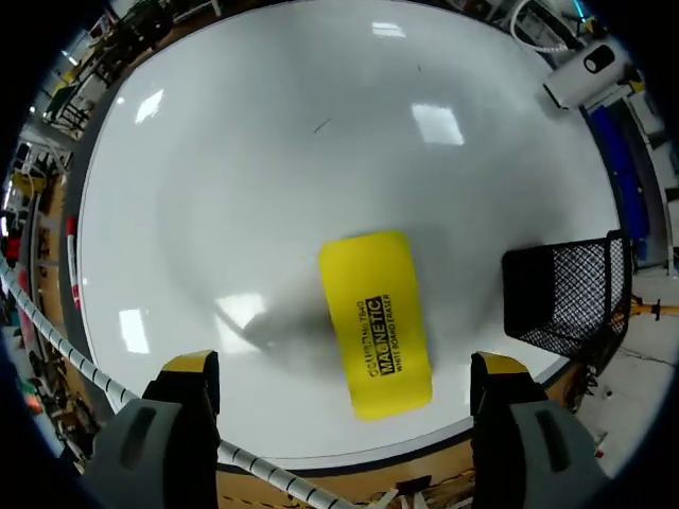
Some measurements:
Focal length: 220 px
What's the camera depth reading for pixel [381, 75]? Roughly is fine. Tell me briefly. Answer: About 15 cm from the camera.
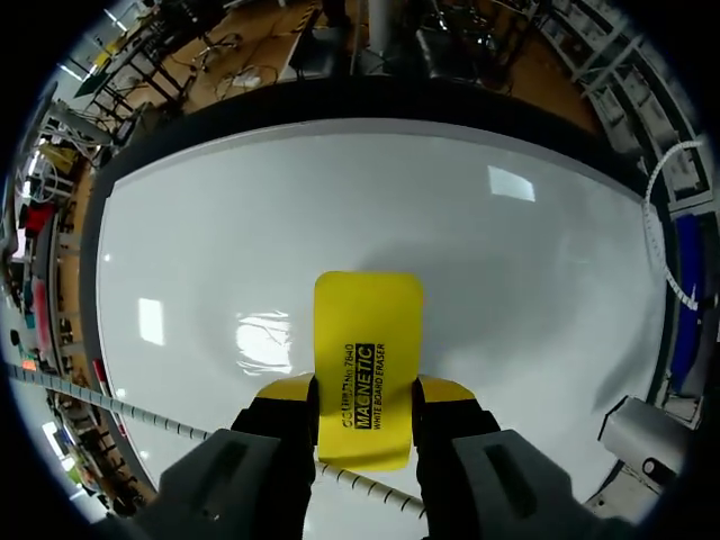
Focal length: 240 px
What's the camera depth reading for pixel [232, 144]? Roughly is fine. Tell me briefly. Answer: About 16 cm from the camera.
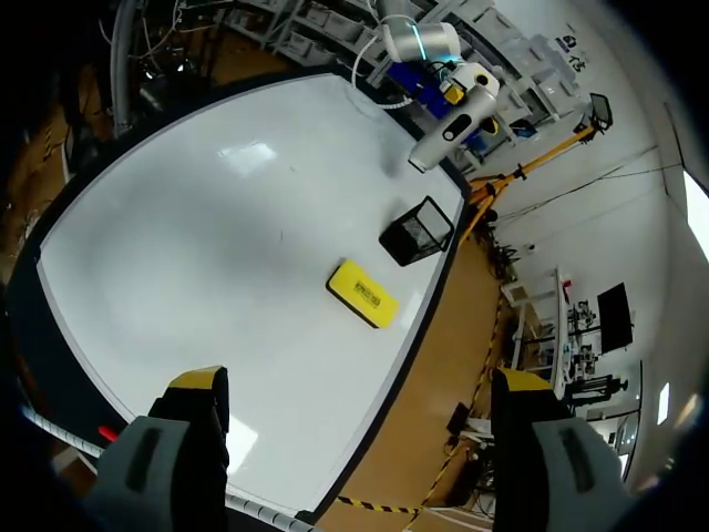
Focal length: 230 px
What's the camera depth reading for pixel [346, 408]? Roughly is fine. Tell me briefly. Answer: About 29 cm from the camera.
